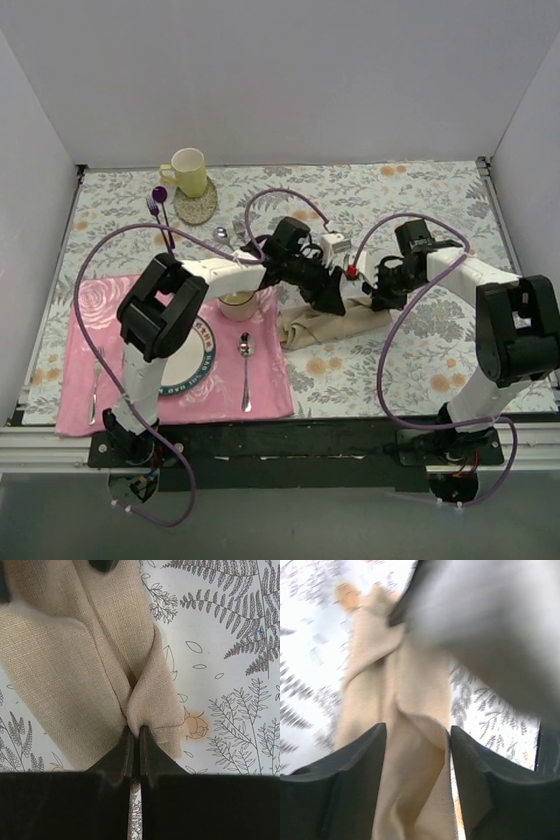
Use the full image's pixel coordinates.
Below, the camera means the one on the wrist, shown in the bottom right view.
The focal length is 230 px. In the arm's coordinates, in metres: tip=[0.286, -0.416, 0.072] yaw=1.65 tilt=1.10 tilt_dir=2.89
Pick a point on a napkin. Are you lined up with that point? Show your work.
Napkin: at (412, 694)
Spot straight below the gripper: (392, 729)
Error right in the picture: about 0.016 m
Error up in the picture: about 0.030 m
Picture right, in the arm's axes = (cos(yaw), sin(yaw)) = (cos(1.65), sin(1.65)) = (-0.079, 0.997)
Picture up, in the arm's axes = (-sin(yaw), cos(yaw)) = (-0.997, -0.079)
Move = error right * picture right + error up * picture up = 0.016 * (-0.079, 0.997) + 0.030 * (-0.997, -0.079) = (-0.031, 0.014) m
Goal = tip + move = (0.286, -0.416) + (-0.031, 0.014) = (0.255, -0.402) m
Distance to move = sqrt((-0.031)^2 + 0.014^2) = 0.034 m
Lined up (within 0.02 m)? 0.034 >= 0.02, so no
